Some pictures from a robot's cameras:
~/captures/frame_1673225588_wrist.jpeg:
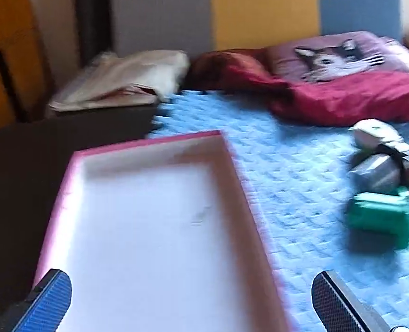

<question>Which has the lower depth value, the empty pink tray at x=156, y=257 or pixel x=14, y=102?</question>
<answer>The empty pink tray at x=156, y=257.</answer>
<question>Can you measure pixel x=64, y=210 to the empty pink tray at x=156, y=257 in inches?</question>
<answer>About 4.4 inches.</answer>
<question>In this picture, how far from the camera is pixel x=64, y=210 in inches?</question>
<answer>About 10.8 inches.</answer>
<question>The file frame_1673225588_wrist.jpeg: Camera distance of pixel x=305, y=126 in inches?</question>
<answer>About 16.3 inches.</answer>
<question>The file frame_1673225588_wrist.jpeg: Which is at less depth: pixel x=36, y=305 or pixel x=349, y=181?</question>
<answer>Pixel x=36, y=305.</answer>
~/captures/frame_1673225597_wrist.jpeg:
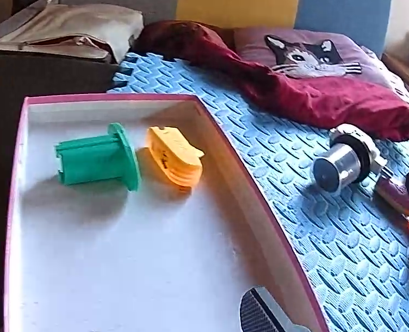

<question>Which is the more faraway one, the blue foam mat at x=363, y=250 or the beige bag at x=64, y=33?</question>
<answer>The beige bag.</answer>
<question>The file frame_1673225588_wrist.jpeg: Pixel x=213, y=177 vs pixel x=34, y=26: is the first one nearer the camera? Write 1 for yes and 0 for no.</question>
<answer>1</answer>
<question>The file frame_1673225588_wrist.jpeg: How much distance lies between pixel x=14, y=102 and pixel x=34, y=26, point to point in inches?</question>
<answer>About 16.8 inches.</answer>
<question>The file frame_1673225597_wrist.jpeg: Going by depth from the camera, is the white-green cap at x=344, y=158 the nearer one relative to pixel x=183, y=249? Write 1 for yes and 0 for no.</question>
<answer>0</answer>
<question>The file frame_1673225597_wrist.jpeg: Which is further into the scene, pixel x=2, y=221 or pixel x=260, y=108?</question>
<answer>Pixel x=260, y=108.</answer>
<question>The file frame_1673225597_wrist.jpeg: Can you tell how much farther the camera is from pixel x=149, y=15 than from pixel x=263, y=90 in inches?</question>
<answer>About 19.6 inches.</answer>
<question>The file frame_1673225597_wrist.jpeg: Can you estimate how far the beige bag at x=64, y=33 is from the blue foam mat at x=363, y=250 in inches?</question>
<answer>About 24.7 inches.</answer>
